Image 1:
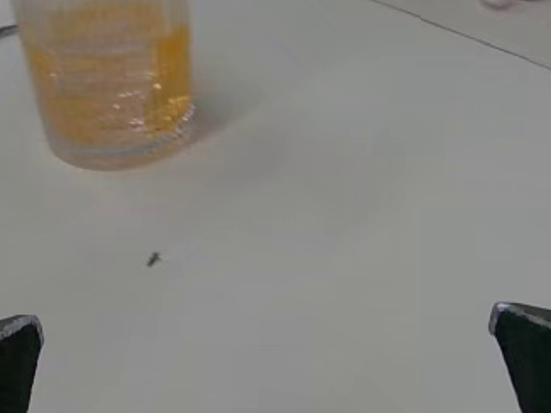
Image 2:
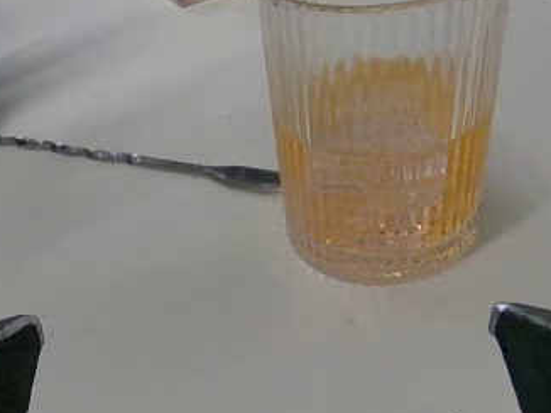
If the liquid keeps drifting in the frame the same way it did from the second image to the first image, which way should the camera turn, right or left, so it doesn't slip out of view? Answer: left
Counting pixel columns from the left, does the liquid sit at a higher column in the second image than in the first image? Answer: yes
